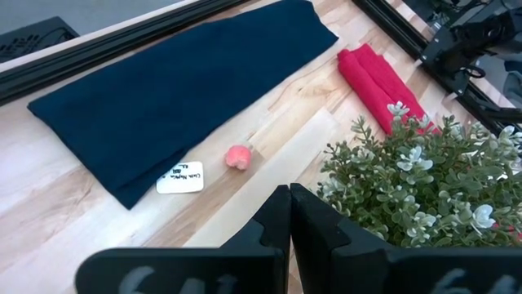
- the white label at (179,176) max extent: 49 mm
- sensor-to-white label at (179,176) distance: 294 mm
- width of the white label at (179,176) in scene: 34 mm
